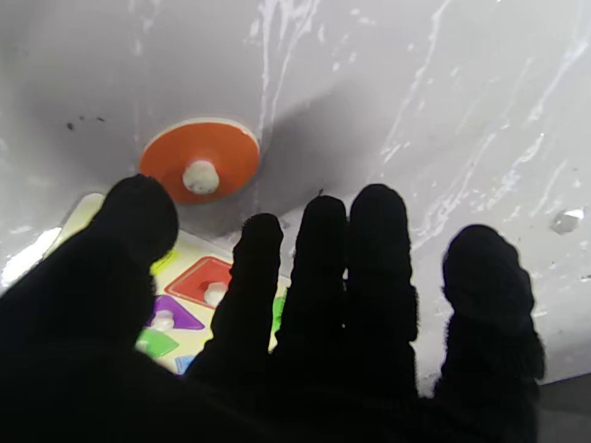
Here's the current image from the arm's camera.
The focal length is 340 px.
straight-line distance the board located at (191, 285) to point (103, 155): 9.6 cm
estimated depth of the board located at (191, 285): 19.9 cm
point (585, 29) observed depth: 11.6 cm
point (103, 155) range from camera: 12.9 cm
